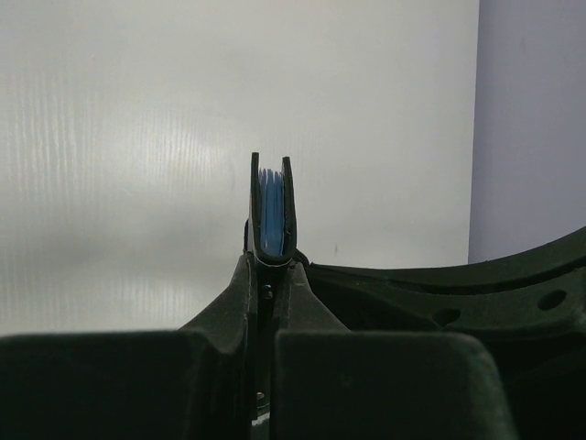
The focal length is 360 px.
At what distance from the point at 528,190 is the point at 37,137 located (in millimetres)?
742

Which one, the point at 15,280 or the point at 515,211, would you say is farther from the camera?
the point at 515,211

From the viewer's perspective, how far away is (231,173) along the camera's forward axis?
367 millimetres

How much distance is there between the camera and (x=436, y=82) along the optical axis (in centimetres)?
60.9

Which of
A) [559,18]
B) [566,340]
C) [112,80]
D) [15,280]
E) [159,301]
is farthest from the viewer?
[559,18]

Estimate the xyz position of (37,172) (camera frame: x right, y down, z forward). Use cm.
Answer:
(-19.2, -3.8, 26.3)

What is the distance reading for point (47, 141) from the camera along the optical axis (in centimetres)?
26.6

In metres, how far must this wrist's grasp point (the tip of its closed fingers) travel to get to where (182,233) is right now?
0.214

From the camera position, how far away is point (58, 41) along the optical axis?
0.875 feet

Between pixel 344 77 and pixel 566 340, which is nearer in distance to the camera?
pixel 566 340

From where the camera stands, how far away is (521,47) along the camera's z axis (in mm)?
662

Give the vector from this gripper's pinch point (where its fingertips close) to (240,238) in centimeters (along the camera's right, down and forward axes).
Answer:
(-5.2, -0.4, 23.0)

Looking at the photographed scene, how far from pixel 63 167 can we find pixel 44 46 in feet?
0.290

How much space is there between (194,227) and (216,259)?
4.0 centimetres

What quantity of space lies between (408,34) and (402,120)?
0.135m

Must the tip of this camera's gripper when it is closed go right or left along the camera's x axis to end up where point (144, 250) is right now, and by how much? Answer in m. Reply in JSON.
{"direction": "left", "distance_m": 0.127}

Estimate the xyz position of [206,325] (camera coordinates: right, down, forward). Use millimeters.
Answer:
(-20, 23, 81)

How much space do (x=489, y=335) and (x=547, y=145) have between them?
0.689 meters

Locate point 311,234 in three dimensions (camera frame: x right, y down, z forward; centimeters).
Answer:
(2.0, 1.2, 44.3)

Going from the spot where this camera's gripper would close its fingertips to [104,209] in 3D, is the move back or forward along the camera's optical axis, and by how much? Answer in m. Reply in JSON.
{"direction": "forward", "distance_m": 0.144}

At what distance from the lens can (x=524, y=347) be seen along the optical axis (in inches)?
3.73

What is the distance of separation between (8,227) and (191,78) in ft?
0.637

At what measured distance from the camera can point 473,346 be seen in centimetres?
3.4

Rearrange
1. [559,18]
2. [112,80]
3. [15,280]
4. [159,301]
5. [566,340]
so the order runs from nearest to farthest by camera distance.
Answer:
[566,340] < [15,280] < [112,80] < [159,301] < [559,18]

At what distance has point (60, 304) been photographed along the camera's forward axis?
277 mm

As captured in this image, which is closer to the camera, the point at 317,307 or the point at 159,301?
the point at 317,307

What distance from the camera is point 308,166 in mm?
433
